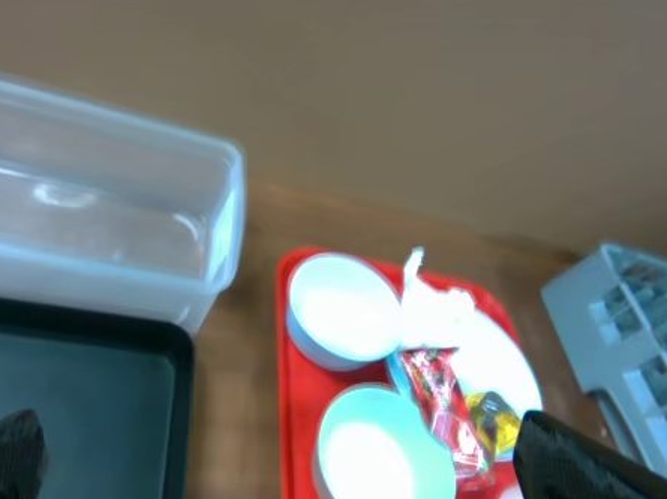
Sliding the white tissue straight sideways out of the frame, which way is the longer trip, left or right?
left
Does the white tissue appear somewhere other than right of the photo's centre?
no
